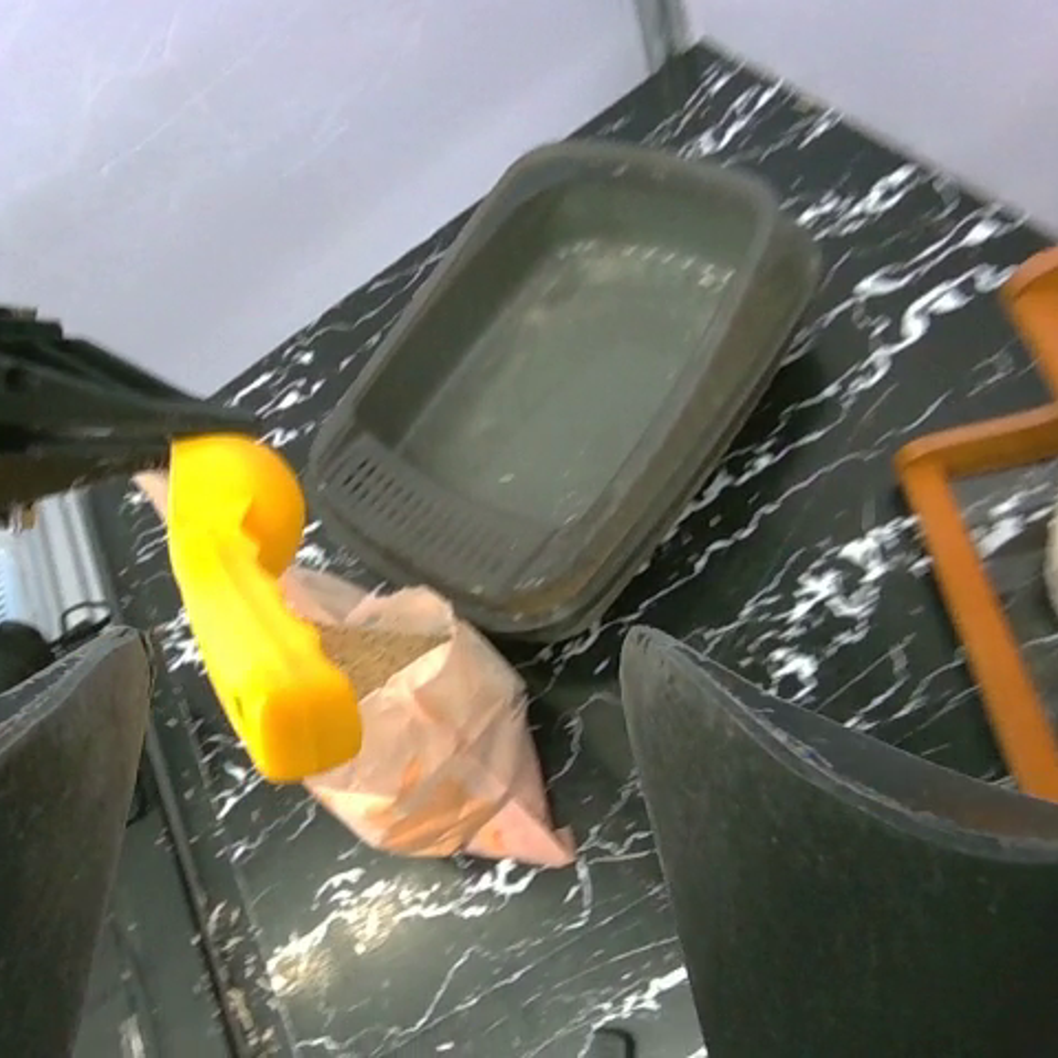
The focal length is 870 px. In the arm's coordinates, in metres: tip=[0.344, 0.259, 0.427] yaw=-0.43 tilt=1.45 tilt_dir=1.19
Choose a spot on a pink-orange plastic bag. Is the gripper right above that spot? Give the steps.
Pink-orange plastic bag: pixel (444, 781)
Going straight down, the gripper lands at: (691, 946)
Gap right in the picture ≈ -0.096 m
Gap up in the picture ≈ 0.070 m
Picture right, in the arm's axes = (cos(yaw), sin(yaw)) = (cos(-0.43), sin(-0.43)) = (0.909, -0.417)
Picture up, in the arm's axes = (-sin(yaw), cos(yaw)) = (0.417, 0.909)
Move = gap right × picture right + gap up × picture up = -0.096 × (0.909, -0.417) + 0.070 × (0.417, 0.909) = (-0.058, 0.104) m
Goal = tip + move = (0.344, 0.259) + (-0.058, 0.104) = (0.286, 0.363) m
Length of the move = √((-0.058)² + 0.104²) = 0.119 m
Lined up (within 0.02 m)? 0.119 ≥ 0.02, so no
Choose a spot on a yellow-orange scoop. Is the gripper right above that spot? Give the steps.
Yellow-orange scoop: pixel (232, 494)
Going straight down, the gripper lands at: (691, 946)
Gap right in the picture ≈ -0.078 m
Gap up in the picture ≈ 0.093 m
Picture right, in the arm's axes = (cos(yaw), sin(yaw)) = (cos(-0.43), sin(-0.43)) = (0.909, -0.417)
Picture up, in the arm's axes = (-sin(yaw), cos(yaw)) = (0.417, 0.909)
Move = gap right × picture right + gap up × picture up = -0.078 × (0.909, -0.417) + 0.093 × (0.417, 0.909) = (-0.032, 0.117) m
Goal = tip + move = (0.344, 0.259) + (-0.032, 0.117) = (0.312, 0.376) m
Length of the move = √((-0.032)² + 0.117²) = 0.121 m
Lined up (within 0.02 m)? 0.121 ≥ 0.02, so no
